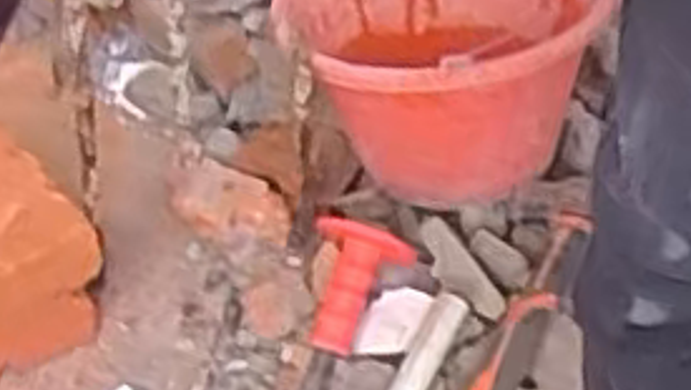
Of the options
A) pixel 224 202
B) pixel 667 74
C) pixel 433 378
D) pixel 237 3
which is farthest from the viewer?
pixel 237 3

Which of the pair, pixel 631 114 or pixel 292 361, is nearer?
pixel 631 114

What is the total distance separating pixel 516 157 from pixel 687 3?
50.7cm

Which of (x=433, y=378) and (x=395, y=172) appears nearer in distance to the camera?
(x=433, y=378)

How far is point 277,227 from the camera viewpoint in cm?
114.7

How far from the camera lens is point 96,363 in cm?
107.1

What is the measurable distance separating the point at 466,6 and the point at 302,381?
0.357 m

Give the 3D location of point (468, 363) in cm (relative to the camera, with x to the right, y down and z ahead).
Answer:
(9.0, 12.3, 104.7)

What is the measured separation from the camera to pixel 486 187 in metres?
1.117

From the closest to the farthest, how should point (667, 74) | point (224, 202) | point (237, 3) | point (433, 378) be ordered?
point (667, 74) < point (433, 378) < point (224, 202) < point (237, 3)

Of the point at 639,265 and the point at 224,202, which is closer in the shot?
the point at 639,265

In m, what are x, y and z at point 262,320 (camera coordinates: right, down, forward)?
(-0.064, 0.097, 1.109)

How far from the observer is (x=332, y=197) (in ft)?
3.850

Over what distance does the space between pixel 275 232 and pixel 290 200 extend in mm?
33

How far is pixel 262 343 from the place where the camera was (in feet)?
3.606

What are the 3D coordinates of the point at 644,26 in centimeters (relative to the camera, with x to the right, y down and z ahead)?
(12.9, -7.2, 62.1)

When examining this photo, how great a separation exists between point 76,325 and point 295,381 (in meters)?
0.169

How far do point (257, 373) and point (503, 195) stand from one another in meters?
0.238

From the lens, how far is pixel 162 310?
1.103 metres

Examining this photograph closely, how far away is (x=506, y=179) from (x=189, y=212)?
25.3 centimetres

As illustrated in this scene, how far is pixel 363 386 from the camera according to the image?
104.2cm

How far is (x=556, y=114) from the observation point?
3.726ft

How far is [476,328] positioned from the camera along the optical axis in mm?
1057
